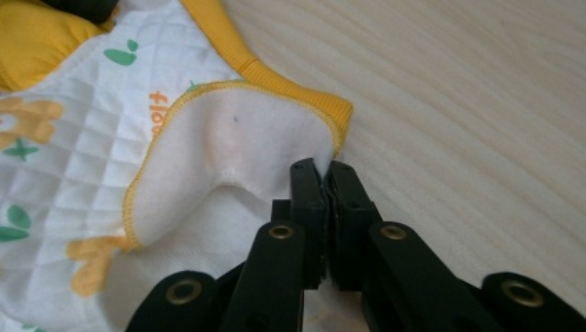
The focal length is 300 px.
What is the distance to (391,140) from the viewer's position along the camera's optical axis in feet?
0.451

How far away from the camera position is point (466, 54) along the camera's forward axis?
15.1cm

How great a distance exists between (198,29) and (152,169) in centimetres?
6.7

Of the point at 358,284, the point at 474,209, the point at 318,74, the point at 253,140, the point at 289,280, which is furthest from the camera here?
the point at 318,74

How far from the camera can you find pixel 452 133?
138 mm

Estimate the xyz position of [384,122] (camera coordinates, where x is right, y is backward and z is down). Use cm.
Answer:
(4.3, -14.0, -2.0)

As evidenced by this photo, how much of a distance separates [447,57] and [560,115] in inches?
2.29

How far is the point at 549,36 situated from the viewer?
0.506 feet

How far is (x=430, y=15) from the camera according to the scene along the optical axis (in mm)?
159

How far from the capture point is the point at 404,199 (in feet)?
0.423

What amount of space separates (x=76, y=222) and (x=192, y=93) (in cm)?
5.4

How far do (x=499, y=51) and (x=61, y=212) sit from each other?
0.198 m

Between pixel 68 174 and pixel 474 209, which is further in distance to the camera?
pixel 474 209

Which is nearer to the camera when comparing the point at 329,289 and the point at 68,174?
the point at 68,174

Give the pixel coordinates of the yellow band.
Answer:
[304, 93]

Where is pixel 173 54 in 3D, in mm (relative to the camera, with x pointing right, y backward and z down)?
(-46, -116, -43)

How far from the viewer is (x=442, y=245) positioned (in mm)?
123

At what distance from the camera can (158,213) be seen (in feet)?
0.314
